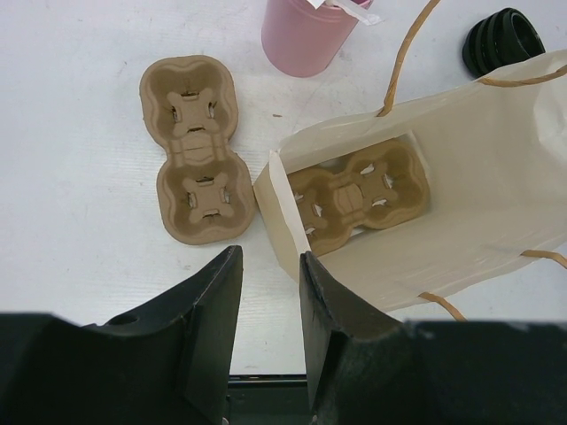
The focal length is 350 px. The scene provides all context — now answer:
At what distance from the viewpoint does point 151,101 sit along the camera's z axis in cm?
38.5

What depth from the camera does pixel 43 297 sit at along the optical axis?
0.42m

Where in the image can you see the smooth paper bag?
(496,159)

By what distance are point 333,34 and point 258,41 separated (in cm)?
13.7

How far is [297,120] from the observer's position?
1.548 ft

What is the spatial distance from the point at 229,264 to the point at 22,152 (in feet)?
1.41

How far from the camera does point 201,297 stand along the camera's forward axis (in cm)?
9.0

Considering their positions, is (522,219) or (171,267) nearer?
(522,219)

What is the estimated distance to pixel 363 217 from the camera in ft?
1.47

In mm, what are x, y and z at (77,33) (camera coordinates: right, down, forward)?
(-255, -229, 429)

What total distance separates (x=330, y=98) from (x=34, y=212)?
40.5 cm

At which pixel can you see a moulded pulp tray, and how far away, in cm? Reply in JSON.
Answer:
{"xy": [354, 197], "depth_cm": 44.4}

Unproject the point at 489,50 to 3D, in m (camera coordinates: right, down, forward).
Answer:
(0.276, -0.220, 0.457)

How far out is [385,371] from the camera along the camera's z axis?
36mm

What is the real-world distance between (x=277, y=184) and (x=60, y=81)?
0.38 meters

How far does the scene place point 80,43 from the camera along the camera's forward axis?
429mm

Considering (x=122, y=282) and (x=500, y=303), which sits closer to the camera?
(x=122, y=282)

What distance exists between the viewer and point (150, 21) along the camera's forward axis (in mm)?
443

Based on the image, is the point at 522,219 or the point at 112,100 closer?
the point at 522,219
